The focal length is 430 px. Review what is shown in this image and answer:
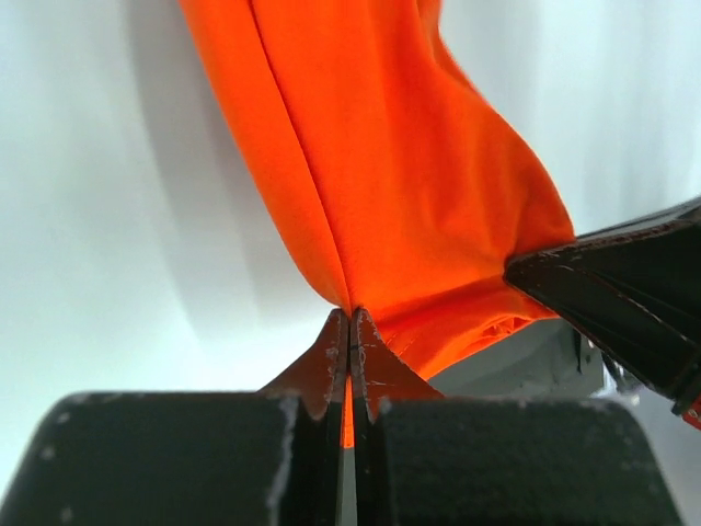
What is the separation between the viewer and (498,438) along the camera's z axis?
0.033 metres

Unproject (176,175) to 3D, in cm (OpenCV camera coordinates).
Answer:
(-8.3, -4.1, 20.7)

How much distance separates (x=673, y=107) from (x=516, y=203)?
264mm

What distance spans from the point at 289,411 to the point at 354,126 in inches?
5.86

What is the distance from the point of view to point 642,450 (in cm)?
3.3

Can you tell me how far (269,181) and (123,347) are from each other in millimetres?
126

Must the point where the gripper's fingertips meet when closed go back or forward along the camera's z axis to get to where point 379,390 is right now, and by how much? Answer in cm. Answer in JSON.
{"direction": "back", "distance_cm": 7.0}

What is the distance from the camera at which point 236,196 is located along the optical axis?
0.727 feet

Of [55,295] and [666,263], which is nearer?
[666,263]

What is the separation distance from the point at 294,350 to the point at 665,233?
0.626ft

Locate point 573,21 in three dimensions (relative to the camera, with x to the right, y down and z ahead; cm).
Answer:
(14.8, -15.8, 28.2)

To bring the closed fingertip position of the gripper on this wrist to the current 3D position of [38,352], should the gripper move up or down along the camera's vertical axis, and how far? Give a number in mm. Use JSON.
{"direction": "down", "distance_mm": 25}

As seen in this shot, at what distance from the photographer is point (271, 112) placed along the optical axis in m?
0.156

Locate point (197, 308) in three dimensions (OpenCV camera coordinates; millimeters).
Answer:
(-80, 25, 226)

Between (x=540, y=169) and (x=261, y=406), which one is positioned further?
(x=540, y=169)

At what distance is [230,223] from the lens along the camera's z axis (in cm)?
22.3

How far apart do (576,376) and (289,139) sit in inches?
13.48

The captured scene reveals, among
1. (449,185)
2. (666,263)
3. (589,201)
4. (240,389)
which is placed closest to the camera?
(666,263)

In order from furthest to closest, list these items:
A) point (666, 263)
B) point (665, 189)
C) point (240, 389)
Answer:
point (665, 189)
point (240, 389)
point (666, 263)

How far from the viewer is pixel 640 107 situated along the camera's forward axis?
333 mm

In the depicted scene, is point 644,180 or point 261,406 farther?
point 644,180

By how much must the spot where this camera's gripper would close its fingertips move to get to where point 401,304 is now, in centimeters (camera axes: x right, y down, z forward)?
(2.2, 0.0, 2.3)

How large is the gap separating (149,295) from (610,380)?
1.322 feet

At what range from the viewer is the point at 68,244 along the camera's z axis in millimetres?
194

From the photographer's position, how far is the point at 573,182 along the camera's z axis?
0.323m

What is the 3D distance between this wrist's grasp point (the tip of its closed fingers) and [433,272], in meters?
0.051

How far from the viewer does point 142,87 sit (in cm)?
19.2
